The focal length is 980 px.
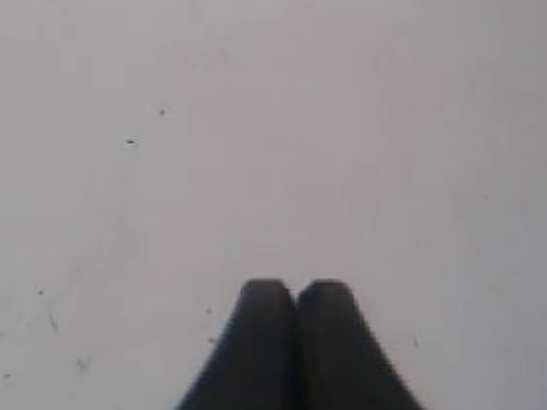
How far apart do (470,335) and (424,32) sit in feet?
0.444

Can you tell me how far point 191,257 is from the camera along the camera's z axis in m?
0.312

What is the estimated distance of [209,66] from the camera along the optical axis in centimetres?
37.2

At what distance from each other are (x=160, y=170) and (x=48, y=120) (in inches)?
2.14

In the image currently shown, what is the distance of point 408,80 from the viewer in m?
0.352

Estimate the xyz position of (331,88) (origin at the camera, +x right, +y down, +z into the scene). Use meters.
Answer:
(0.021, -0.043, 0.356)

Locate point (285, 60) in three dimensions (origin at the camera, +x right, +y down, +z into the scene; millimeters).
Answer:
(5, -55, 369)

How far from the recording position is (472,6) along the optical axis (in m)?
0.375

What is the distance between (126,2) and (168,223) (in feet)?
0.413

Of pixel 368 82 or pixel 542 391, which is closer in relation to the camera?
pixel 542 391

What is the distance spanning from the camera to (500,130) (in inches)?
12.98

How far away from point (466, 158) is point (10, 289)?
152 millimetres

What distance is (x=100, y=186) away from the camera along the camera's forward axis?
1.106ft

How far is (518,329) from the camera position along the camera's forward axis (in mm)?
277

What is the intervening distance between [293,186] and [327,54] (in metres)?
0.066

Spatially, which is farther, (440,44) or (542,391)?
(440,44)

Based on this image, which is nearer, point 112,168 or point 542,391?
point 542,391

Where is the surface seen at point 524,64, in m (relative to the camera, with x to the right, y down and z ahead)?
(0.090, -0.050, 0.349)

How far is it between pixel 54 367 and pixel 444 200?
129 mm

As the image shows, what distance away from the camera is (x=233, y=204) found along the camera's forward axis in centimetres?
32.5

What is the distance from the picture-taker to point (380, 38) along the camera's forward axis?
1.214 feet
